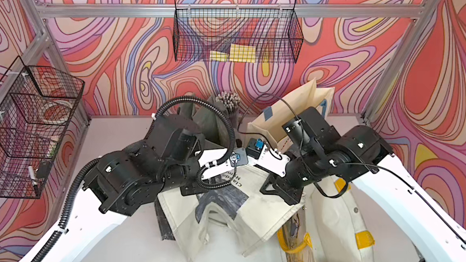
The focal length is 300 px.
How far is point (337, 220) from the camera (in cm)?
77.3
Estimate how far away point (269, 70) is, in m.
1.118
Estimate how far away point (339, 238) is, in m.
0.742
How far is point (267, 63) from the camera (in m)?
1.095
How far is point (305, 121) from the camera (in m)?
0.508
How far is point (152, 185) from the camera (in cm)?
41.5
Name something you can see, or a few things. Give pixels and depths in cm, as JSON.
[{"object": "aluminium frame crossbar", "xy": [179, 12], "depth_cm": 89.6}, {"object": "yellow sticky notes", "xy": [239, 53], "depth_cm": 93.7}, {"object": "black cup of sticks", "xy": [229, 101], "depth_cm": 101.9}]
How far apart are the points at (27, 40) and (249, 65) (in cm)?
72.7
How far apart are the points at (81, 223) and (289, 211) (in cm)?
43.6
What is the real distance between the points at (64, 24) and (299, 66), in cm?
82.5
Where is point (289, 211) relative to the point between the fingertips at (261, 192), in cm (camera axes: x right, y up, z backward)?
5.8, -4.0, 2.2
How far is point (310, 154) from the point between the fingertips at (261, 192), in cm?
17.4
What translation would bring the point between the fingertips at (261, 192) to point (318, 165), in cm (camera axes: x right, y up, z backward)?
6.4, 7.4, 18.7
